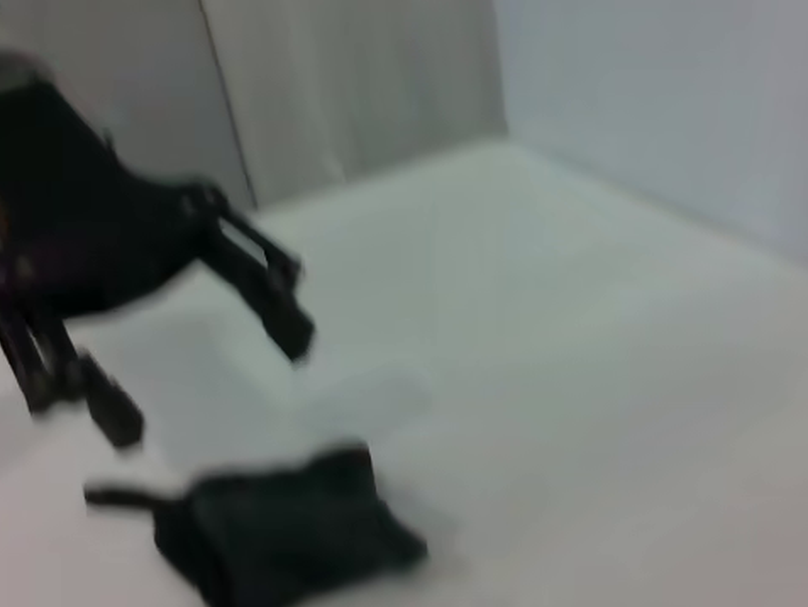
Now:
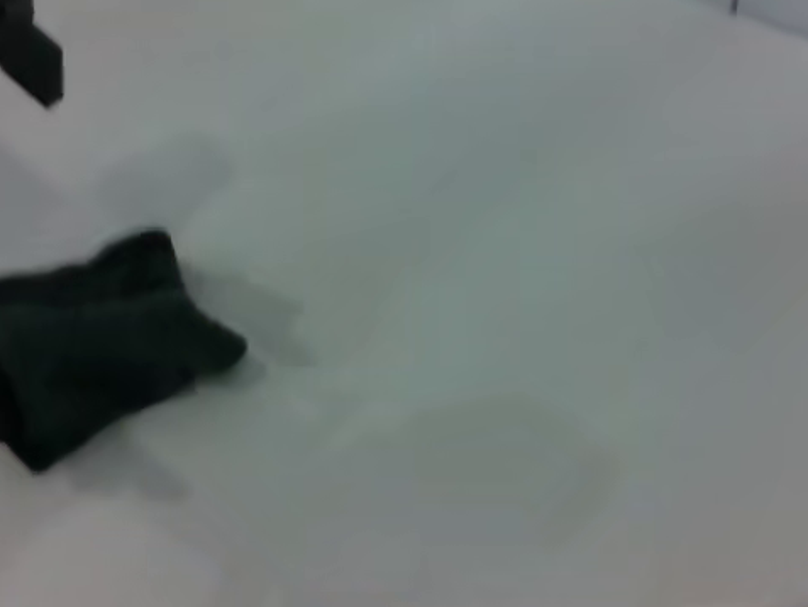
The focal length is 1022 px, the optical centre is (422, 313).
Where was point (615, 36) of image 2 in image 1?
[782, 313]
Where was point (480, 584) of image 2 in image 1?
out of view
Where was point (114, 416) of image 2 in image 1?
[304, 598]
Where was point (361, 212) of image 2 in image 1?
[535, 446]
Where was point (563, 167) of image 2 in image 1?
[725, 423]
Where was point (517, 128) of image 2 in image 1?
[684, 385]
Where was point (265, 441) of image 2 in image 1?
out of view
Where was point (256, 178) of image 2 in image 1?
[446, 408]
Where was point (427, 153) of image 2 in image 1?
[599, 400]
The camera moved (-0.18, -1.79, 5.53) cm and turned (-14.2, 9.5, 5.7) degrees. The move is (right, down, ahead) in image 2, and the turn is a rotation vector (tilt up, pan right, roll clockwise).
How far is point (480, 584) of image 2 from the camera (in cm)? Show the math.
Match in image 1: out of view, so can't triangulate
Estimated depth ≈ 30.8 cm
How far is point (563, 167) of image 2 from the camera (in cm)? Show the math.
Match in image 1: (725, 423)
Lens distortion: small
Corrected for the turn = (725, 423) rotated by (14.2, -9.5, -5.7) degrees = (545, 147)
Disparity in y = 147 − 167 = -20 px
Pixels from centre = 147 − 313 = -166 px
Depth = (focal length × move down − pixels from centre × move ahead) ÷ disparity = (1022 × (-1.79) − (-166) × 5.53) ÷ (-20) = (-1829.38 − (-917.98)) ÷ (-20) = -911.4 ÷ (-20) = 45.6 cm
